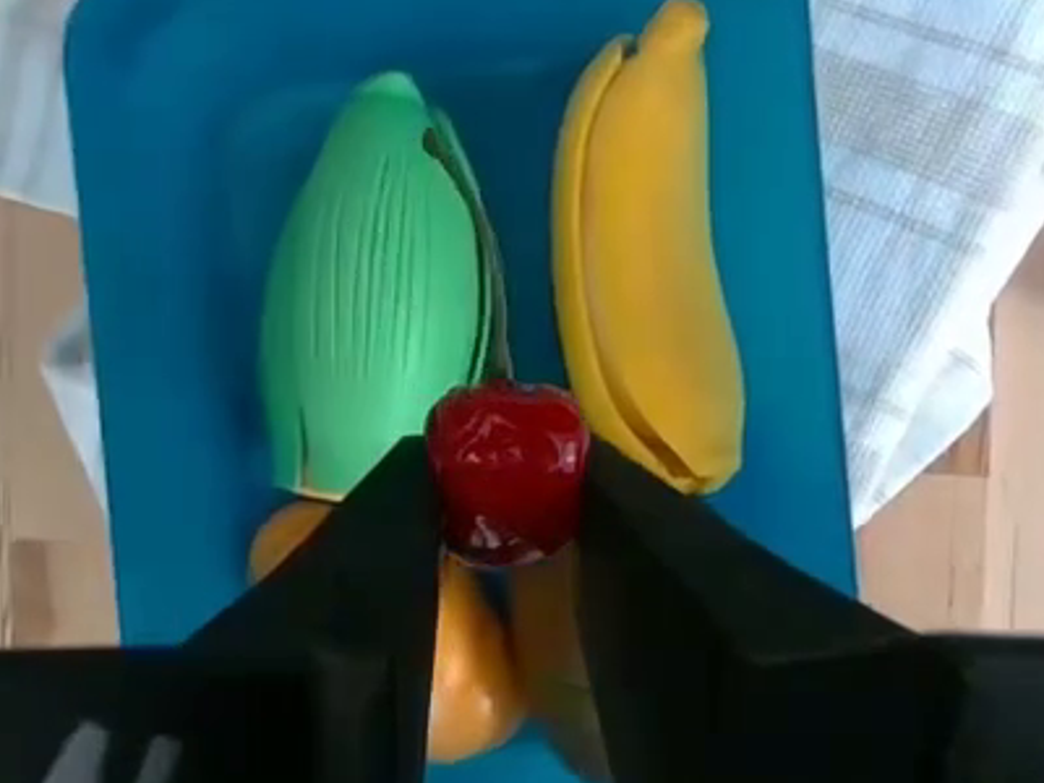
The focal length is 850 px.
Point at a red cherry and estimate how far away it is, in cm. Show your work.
Position in the image: (507, 439)
Endpoints: (498, 385), (528, 562)
Size in the image = √((528 − 498)² + (562 − 385)²) = 180 px
Real size ≈ 2.0 cm
Distance from the camera = focal length × real size ÷ size in the image = 850 × 2.0 ÷ 180 = 9.4 cm
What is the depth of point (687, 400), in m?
0.166
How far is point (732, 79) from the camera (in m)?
0.160
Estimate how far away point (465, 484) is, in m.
0.092
